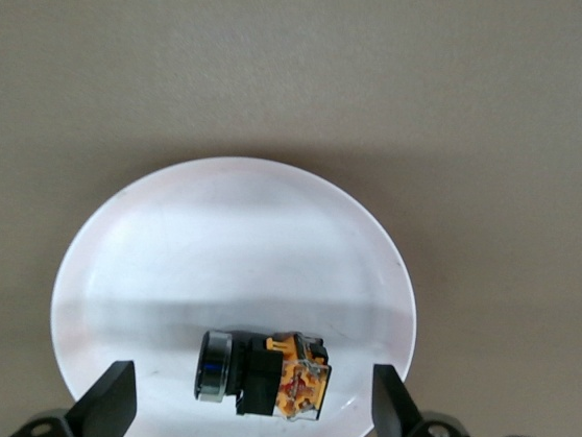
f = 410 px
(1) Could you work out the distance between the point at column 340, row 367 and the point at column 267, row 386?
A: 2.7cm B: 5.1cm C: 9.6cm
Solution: B
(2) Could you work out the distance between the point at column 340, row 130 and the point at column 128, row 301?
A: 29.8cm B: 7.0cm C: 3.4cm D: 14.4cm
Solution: D
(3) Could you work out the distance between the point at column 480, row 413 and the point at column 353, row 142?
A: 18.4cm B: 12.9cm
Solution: A
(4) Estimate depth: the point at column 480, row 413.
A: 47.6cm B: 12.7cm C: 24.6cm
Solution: C
